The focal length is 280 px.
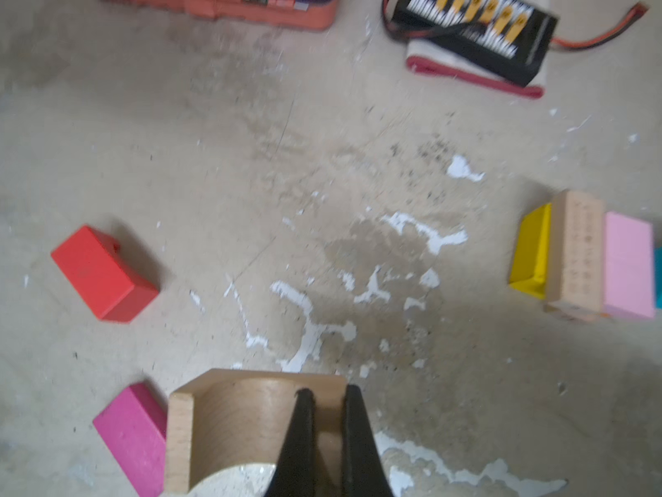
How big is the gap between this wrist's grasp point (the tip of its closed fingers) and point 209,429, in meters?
0.040

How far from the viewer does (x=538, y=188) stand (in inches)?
9.66

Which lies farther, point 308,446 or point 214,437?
point 214,437

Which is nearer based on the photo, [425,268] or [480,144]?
[425,268]

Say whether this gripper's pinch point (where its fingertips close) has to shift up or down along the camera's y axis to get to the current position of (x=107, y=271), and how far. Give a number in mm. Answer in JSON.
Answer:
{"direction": "up", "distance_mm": 35}

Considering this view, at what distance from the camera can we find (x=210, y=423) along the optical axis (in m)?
0.098

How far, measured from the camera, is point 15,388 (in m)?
0.188

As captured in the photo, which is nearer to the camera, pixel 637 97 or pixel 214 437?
pixel 214 437

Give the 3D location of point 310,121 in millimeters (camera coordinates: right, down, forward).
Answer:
(-20, -108, 255)

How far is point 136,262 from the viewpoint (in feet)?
0.704

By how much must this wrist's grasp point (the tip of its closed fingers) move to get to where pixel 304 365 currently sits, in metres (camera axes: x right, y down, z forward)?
(-0.015, 0.028, 0.105)

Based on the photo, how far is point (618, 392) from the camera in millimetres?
203

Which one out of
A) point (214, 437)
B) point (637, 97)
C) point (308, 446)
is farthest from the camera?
point (637, 97)

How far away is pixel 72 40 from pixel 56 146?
4.60 inches

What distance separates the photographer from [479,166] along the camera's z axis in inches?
9.81

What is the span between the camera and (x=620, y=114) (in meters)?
0.270

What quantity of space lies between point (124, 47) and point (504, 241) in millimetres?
394

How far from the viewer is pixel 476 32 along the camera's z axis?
9.89 inches

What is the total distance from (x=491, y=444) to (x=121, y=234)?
12.10 inches

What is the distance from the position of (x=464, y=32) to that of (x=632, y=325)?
257 millimetres

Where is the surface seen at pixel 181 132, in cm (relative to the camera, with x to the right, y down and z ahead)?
(-13.5, -9.8, 24.7)

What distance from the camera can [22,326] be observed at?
0.198 m

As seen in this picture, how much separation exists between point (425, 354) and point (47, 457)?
0.262m

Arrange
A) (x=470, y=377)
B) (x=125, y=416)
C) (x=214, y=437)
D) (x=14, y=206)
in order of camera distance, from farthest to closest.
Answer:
1. (x=14, y=206)
2. (x=470, y=377)
3. (x=125, y=416)
4. (x=214, y=437)

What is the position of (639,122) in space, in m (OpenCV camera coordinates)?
(0.284, -0.109, 0.269)

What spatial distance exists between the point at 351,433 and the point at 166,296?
0.188 metres

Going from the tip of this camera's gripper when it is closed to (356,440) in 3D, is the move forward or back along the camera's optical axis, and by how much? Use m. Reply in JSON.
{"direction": "back", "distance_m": 0.024}
